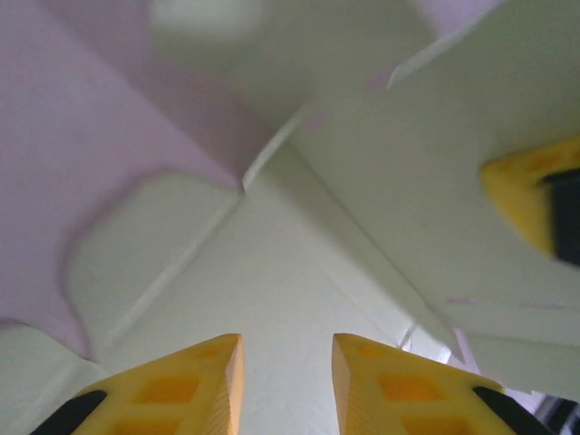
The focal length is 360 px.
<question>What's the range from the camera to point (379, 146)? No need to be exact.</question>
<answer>17 cm</answer>
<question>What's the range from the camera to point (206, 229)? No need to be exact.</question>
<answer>17 cm</answer>
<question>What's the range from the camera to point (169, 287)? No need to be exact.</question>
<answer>16 cm</answer>
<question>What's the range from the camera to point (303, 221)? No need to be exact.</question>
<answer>20 cm</answer>
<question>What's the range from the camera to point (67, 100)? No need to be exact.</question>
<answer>15 cm</answer>
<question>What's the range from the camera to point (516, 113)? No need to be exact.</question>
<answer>12 cm</answer>
